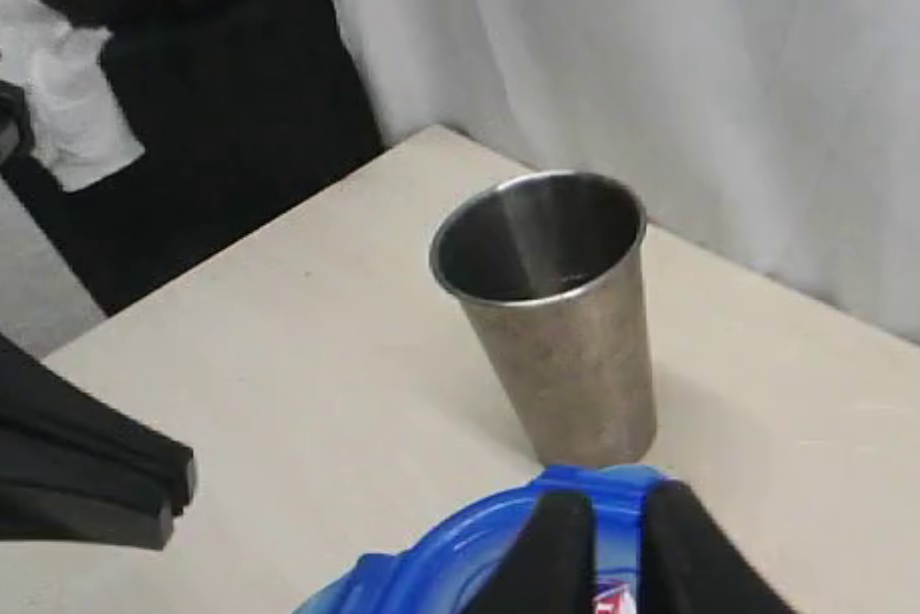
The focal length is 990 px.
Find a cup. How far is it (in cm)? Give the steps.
Location: (538, 256)
Edge pixels: (473, 324), (645, 315)
Apparent size = √((645 − 473)² + (324 − 315)²) = 172 px
True size ≈ 7.3 cm
Depth = focal length × true size ÷ apparent size = 990 × 7.3 ÷ 172 = 42.0 cm
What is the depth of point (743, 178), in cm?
51.5
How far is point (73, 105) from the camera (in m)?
0.656
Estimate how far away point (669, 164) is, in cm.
55.3
